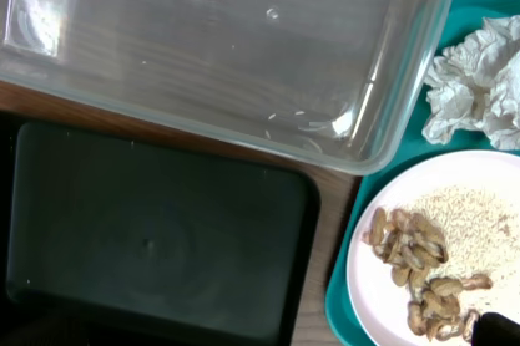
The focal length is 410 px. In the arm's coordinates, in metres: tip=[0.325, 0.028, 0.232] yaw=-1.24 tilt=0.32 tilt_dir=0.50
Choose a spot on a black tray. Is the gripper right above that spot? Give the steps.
Black tray: at (142, 238)
Spot straight below the gripper: (295, 187)
Error right in the picture ≈ -0.130 m
Error up in the picture ≈ -0.046 m
Picture right, in the arm's axes = (cos(yaw), sin(yaw)) = (cos(-1.24), sin(-1.24)) = (0.325, -0.946)
Picture up, in the arm's axes = (-sin(yaw), cos(yaw)) = (0.946, 0.325)
Move = error right × picture right + error up × picture up = -0.130 × (0.325, -0.946) + (-0.046) × (0.946, 0.325) = (-0.086, 0.108) m
Target = tip + move = (0.325, 0.028) + (-0.086, 0.108) = (0.239, 0.136) m
Length of the move = √((-0.086)² + 0.108²) = 0.138 m
Lined up (within 0.02 m)? 0.138 ≥ 0.02, so no
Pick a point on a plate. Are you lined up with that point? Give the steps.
Plate: at (496, 172)
Spot straight below the gripper: (295, 187)
Error right in the picture ≈ 0.151 m
Error up in the picture ≈ 0.017 m
Picture right, in the arm's axes = (cos(yaw), sin(yaw)) = (cos(-1.24), sin(-1.24)) = (0.325, -0.946)
Picture up, in the arm's axes = (-sin(yaw), cos(yaw)) = (0.946, 0.325)
Move = error right × picture right + error up × picture up = 0.151 × (0.325, -0.946) + 0.017 × (0.946, 0.325) = (0.065, -0.137) m
Target = tip + move = (0.325, 0.028) + (0.065, -0.137) = (0.390, -0.109) m
Length of the move = √(0.065² + (-0.137)²) = 0.152 m
Lined up (within 0.02 m)? 0.152 ≥ 0.02, so no
